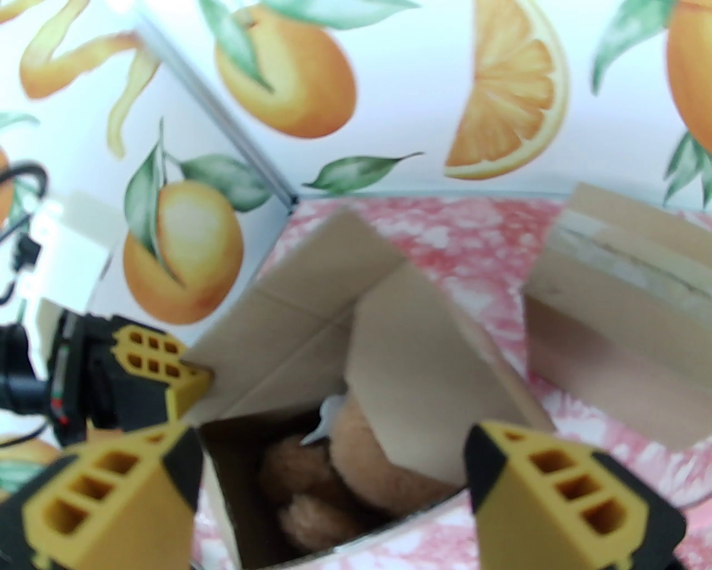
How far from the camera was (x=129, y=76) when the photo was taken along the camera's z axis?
0.526 m

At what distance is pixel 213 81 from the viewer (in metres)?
0.618

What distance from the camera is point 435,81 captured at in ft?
1.437

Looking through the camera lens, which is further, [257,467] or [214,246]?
[214,246]

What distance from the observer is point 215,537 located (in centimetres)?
40.6

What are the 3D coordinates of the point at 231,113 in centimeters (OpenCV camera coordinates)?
(-20.8, -31.2, 68.3)

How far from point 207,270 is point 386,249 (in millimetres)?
601

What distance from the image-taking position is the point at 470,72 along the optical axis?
398 mm

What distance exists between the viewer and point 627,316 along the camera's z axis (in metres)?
0.187

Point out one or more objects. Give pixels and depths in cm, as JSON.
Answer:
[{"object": "plush toy", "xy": [366, 466], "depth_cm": 21.2}, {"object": "taped box", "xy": [623, 333], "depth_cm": 18.4}]

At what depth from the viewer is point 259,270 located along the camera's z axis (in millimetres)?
736

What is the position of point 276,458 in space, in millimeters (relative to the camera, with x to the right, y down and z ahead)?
(-43, 143, 248)

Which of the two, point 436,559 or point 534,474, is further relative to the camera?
point 436,559

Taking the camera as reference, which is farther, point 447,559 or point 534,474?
point 447,559

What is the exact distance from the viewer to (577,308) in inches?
8.44

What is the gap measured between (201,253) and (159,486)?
27.00 inches

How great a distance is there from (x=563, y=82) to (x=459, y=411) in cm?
40.3

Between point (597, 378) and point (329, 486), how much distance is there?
235mm
